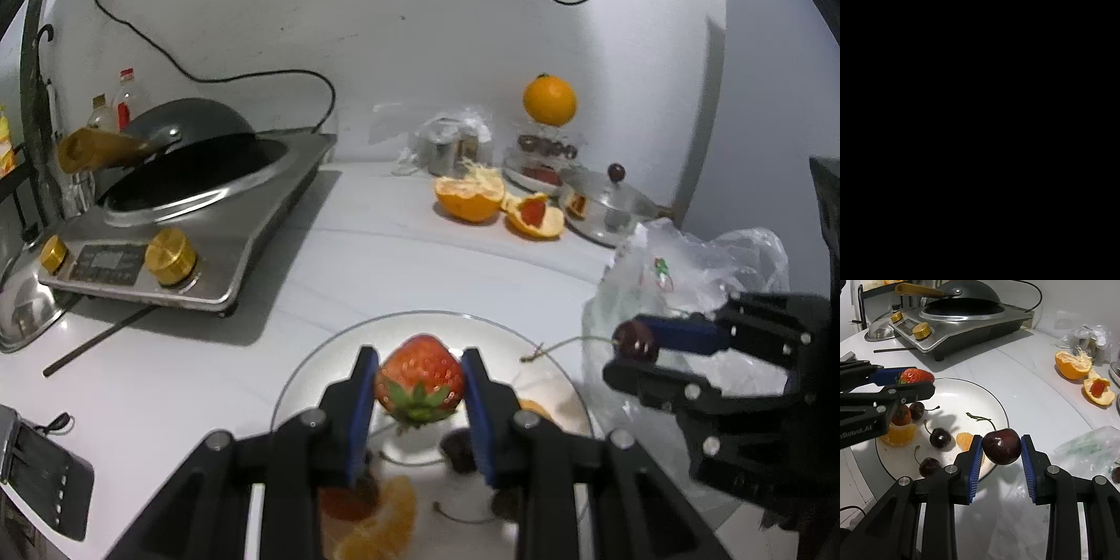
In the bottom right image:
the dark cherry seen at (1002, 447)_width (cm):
3
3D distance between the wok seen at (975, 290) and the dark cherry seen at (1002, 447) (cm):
51
